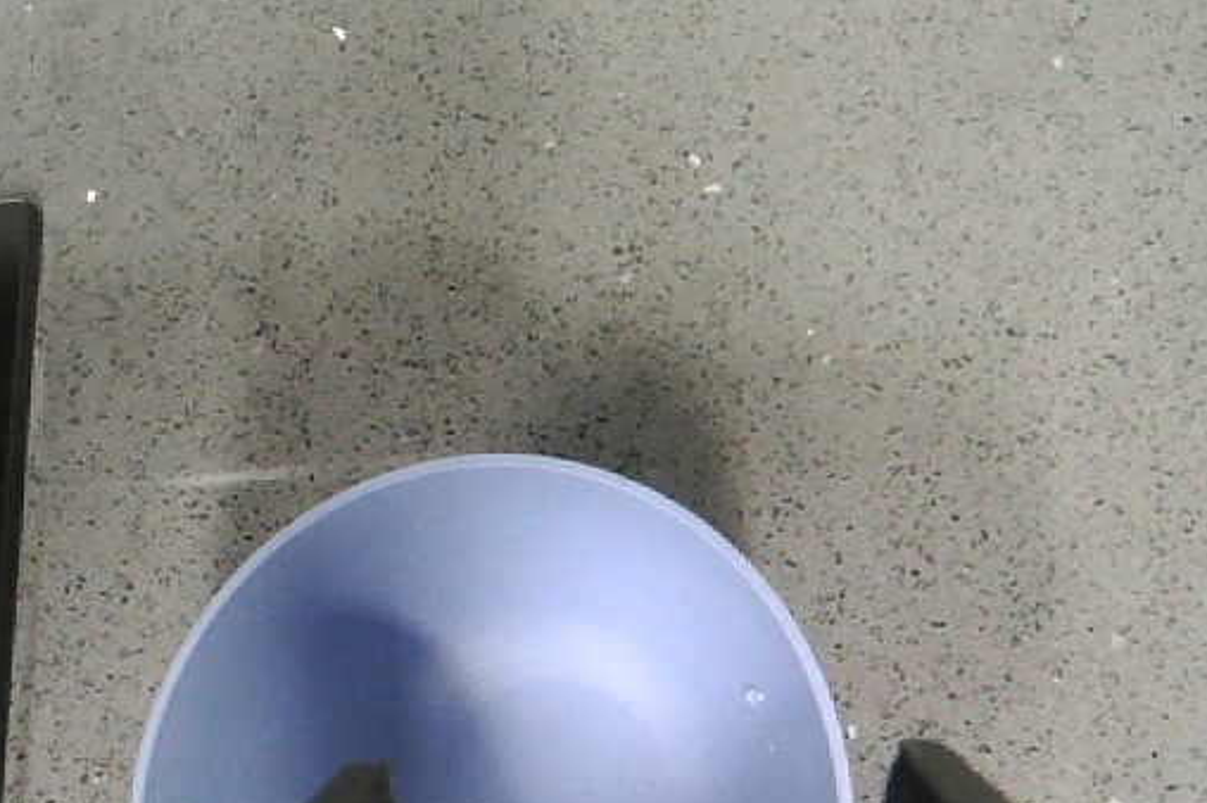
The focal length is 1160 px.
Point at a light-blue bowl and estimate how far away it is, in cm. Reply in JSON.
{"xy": [592, 697], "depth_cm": 29.7}
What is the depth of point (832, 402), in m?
0.318
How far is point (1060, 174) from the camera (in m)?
0.325
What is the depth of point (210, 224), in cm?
35.4
